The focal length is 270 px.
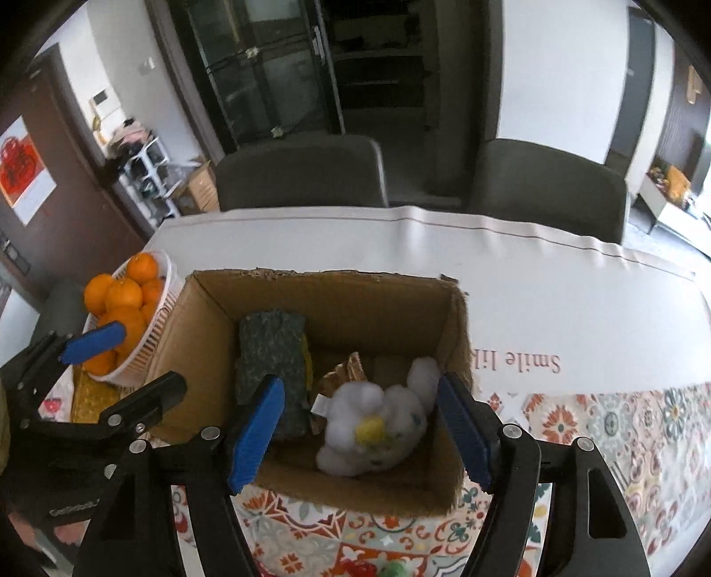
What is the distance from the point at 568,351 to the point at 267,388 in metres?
0.352

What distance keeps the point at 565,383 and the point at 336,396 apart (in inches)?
10.84

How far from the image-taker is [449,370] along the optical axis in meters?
0.192

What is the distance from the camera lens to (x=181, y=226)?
0.546 meters

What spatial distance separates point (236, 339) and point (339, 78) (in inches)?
122.87

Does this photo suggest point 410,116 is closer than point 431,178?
No

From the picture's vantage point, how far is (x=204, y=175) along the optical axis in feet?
4.310

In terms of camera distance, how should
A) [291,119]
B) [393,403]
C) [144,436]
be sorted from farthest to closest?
[291,119] → [144,436] → [393,403]

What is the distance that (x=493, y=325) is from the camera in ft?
1.026

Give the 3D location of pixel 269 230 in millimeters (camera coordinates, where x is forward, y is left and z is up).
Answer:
(469, 165, 138)

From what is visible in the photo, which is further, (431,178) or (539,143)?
(431,178)

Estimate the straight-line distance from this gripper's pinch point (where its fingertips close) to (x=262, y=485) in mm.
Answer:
93

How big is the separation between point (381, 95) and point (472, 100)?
185.7 centimetres

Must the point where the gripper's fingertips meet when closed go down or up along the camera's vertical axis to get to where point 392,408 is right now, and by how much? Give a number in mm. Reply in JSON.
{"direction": "down", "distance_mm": 43}

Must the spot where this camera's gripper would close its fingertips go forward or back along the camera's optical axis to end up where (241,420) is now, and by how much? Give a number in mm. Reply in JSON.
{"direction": "back", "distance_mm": 46}

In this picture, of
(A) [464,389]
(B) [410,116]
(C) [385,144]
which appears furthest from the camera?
(B) [410,116]

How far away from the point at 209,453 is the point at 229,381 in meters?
0.243

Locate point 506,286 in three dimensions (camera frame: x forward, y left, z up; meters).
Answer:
(0.340, -0.203, 0.027)

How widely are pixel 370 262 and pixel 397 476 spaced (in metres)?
0.284

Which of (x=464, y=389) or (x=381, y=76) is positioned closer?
(x=464, y=389)

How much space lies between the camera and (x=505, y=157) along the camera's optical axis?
38.2 centimetres

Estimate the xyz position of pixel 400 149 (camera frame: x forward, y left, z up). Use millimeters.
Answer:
(1874, -320, 1218)

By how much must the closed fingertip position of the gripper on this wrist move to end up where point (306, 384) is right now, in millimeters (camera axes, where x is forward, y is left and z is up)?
(115, 50, -36)

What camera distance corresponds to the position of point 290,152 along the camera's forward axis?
0.433 m

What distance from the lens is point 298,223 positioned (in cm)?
46.7

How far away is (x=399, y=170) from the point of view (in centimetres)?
170.1

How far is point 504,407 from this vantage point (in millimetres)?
258
